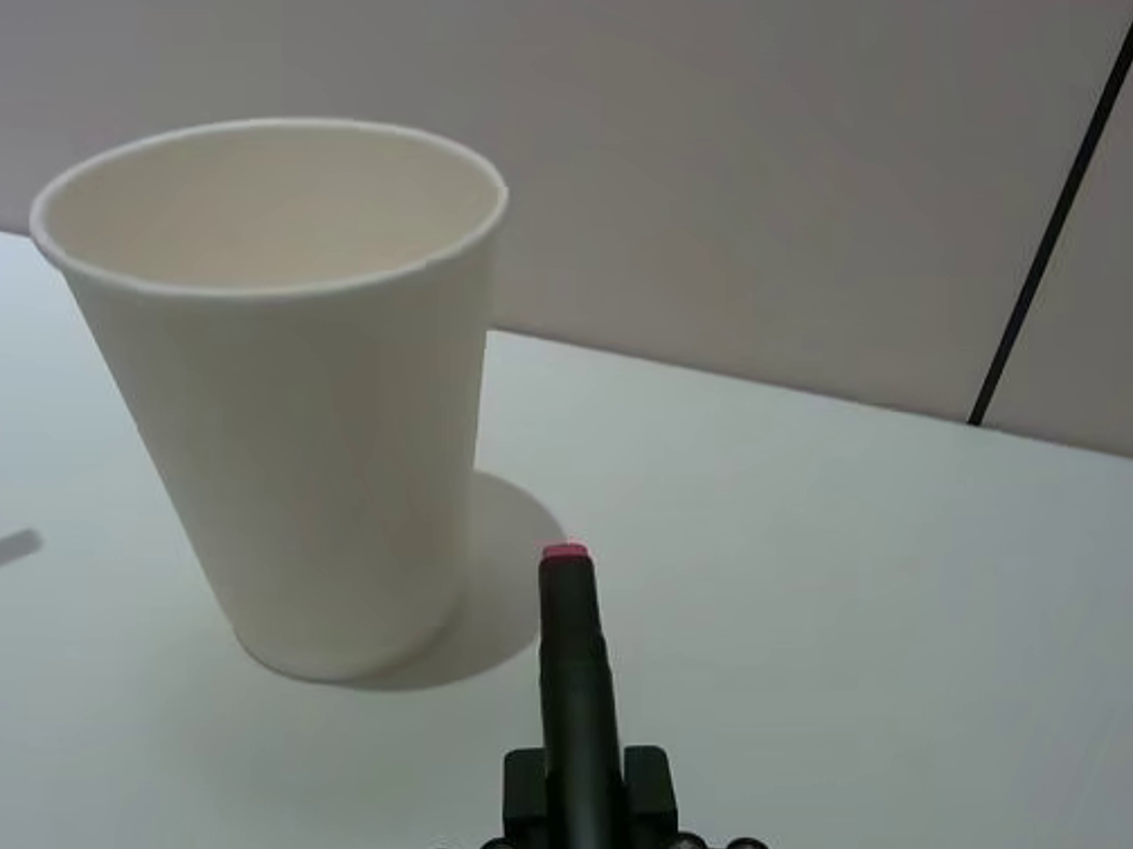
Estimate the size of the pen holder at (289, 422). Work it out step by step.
True size ≈ 13.4 cm
Edge pixels: (225, 125), (461, 589)
Size in the image = √((461 − 225)² + (589 − 125)²) = 521 px
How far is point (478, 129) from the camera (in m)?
0.33
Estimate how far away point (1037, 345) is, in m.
0.32
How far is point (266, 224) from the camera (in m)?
0.22
